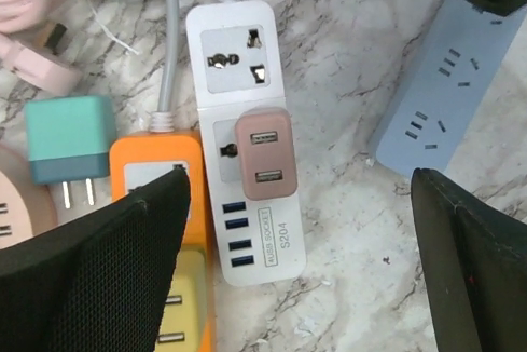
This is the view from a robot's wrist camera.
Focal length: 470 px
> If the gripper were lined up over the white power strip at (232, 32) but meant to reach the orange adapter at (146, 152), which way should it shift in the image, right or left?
left
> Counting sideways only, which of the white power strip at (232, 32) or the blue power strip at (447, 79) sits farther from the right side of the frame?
the white power strip
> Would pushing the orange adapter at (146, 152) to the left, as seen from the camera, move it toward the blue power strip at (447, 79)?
no
